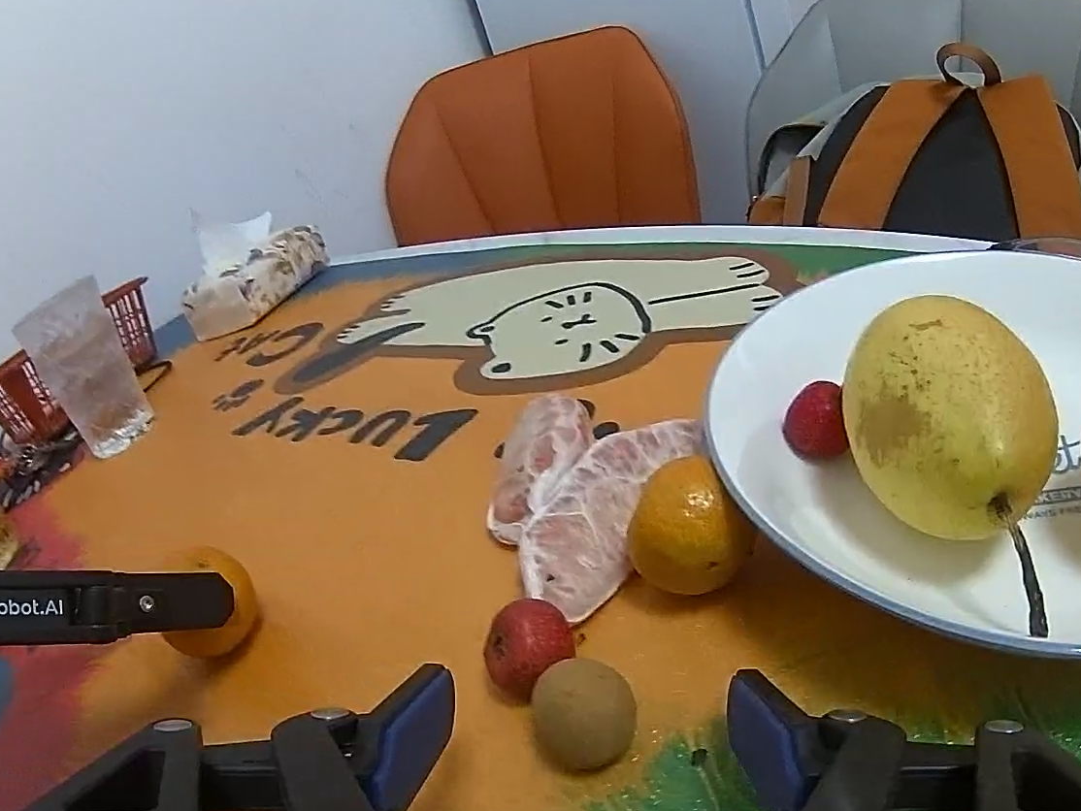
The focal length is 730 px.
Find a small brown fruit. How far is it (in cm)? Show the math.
Pixel: (584, 711)
Edges: (530, 716), (637, 716)
Apparent size = 637 - 530 = 107 px
Actual size ~ 2.6 cm
Depth = focal length * actual size / apparent size = 730 * 2.6 / 107 = 17.7 cm
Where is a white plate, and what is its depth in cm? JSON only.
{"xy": [771, 476], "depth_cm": 20.5}
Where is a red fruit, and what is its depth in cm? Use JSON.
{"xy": [817, 418], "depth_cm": 21.9}
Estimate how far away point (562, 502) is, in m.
0.23
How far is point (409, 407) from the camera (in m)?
0.36
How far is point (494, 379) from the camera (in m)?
0.36
